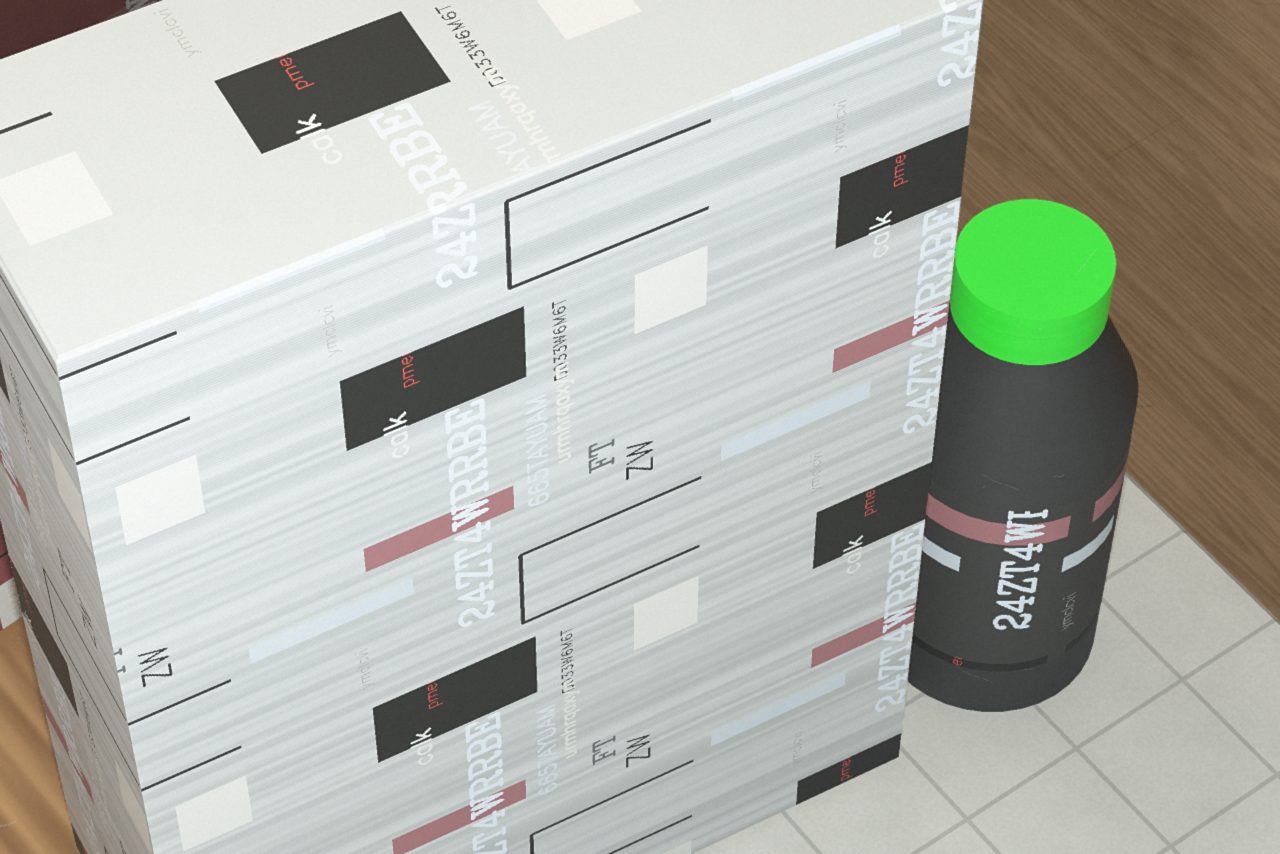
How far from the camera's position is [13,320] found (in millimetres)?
522

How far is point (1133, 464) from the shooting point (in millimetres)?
1718

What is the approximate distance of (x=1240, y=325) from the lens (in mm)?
1775

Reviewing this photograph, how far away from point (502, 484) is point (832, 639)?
4.48 inches

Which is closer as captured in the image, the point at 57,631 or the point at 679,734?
the point at 57,631

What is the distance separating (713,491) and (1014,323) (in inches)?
2.80

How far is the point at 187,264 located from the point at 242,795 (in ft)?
0.422

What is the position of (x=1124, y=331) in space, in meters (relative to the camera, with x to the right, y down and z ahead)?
(0.246, -0.048, 1.772)

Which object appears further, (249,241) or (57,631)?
(57,631)

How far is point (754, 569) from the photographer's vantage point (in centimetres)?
63.8

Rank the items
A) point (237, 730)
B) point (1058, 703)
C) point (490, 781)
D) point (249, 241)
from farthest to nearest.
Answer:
point (1058, 703)
point (490, 781)
point (237, 730)
point (249, 241)

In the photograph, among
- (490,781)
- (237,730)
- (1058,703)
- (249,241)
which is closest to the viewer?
(249,241)

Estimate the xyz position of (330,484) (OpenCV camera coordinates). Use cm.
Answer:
(-4.9, 0.9, 55.6)

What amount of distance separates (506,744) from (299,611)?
2.97 inches

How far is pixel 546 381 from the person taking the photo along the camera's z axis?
0.565 metres

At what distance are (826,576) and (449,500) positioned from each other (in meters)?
0.104

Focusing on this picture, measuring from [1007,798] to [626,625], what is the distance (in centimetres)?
12.2

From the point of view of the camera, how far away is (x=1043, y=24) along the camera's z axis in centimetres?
190.9

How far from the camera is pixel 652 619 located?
633mm

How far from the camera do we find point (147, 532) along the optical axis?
0.541 meters

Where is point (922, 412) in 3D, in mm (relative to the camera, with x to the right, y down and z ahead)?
(51, -3, 628)

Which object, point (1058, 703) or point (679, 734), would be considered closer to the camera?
point (679, 734)

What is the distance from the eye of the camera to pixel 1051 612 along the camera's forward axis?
70.3 centimetres
